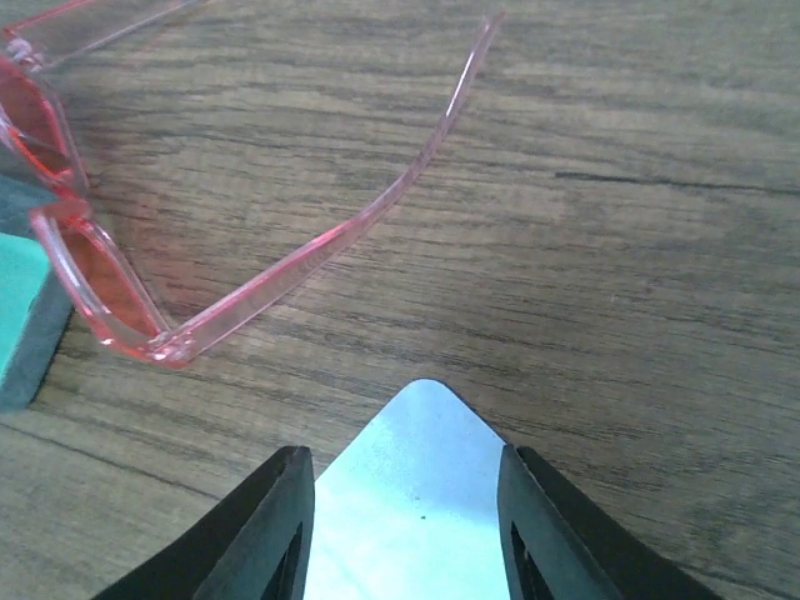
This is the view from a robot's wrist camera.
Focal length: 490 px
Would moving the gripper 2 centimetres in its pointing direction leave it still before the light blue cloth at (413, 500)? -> Yes.
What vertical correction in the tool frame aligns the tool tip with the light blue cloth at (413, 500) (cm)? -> 4.5 centimetres down.
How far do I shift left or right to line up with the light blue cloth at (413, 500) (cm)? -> 0.3 centimetres to the right.
